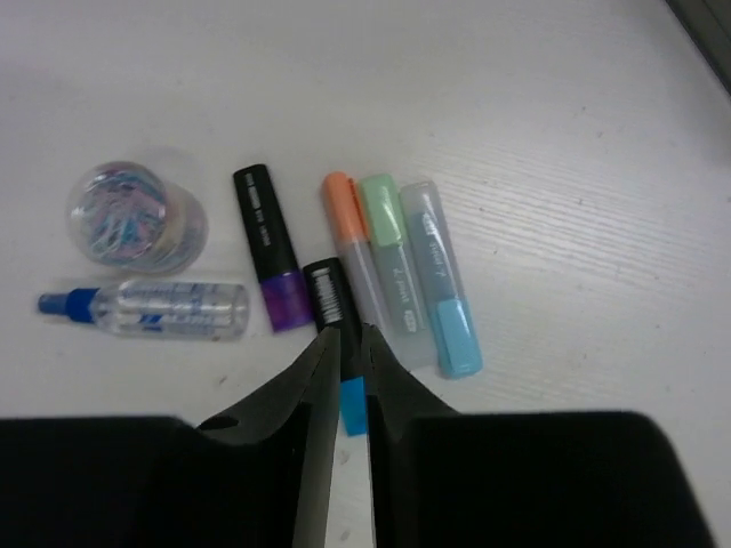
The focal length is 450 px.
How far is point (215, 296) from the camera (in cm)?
27.4
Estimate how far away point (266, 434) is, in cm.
6.5
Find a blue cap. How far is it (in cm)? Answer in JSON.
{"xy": [354, 411], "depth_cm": 25.9}
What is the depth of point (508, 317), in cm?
27.4
